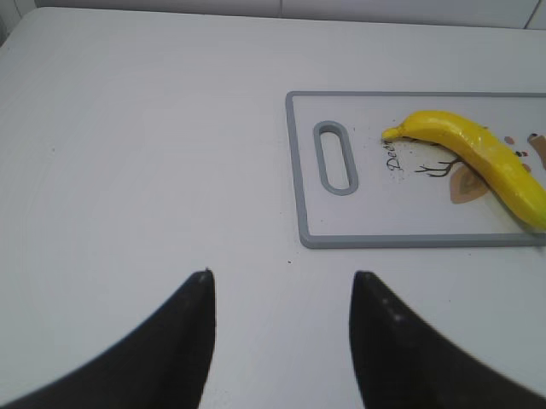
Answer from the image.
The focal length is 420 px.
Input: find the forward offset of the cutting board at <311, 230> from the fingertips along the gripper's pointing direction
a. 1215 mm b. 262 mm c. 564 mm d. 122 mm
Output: b
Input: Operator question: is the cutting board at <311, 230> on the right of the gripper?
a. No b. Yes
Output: b
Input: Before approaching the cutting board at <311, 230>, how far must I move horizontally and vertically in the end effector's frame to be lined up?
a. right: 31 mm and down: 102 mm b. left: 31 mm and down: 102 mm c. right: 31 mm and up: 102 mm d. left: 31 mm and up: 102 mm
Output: a
